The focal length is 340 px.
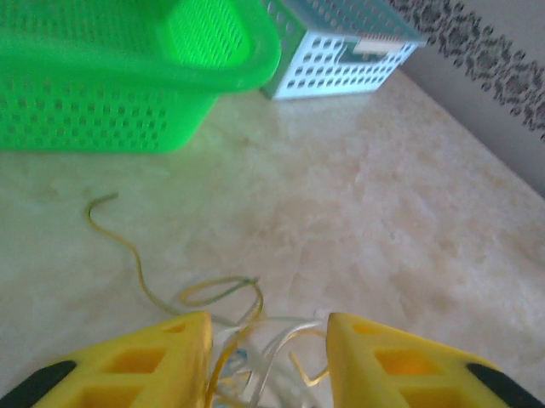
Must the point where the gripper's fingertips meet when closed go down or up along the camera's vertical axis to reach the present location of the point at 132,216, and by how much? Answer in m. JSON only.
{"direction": "up", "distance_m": 0.028}

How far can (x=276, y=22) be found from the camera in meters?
0.293

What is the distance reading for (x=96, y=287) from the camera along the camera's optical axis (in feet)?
0.576

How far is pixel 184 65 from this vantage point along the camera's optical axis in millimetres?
154

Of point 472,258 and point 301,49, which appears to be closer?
point 301,49

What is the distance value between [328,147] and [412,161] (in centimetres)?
12.0

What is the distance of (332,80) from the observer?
0.360 m

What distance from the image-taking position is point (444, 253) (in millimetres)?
311

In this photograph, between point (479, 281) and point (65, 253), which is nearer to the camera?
point (65, 253)

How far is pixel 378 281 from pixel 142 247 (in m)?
0.174

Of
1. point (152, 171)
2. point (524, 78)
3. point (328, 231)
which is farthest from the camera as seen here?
point (524, 78)

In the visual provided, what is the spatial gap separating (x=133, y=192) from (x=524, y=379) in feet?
1.080

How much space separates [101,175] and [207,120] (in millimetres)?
104

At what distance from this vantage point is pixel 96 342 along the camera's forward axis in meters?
0.161

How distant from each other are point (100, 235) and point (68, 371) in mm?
144

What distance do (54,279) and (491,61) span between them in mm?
638

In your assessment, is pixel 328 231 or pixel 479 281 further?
pixel 479 281

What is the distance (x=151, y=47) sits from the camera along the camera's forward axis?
0.302m

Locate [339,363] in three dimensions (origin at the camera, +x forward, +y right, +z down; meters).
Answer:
(0.081, 0.018, 0.038)

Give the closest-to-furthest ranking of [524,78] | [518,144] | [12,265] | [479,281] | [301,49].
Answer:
[12,265] → [301,49] → [479,281] → [524,78] → [518,144]

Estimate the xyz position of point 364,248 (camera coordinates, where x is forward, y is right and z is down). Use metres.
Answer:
(0.273, 0.079, 0.034)

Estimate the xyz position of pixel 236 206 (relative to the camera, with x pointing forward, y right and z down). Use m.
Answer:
(0.244, -0.022, 0.000)

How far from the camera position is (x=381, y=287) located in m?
0.256

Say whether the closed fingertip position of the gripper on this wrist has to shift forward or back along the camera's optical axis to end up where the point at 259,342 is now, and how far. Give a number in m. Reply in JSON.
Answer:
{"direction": "forward", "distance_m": 0.100}

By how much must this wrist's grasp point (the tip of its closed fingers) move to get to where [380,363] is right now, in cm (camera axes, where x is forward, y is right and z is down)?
(-2.9, 2.1, -0.4)

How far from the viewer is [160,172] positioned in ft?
0.769

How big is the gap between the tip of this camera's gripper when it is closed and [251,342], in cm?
10.8
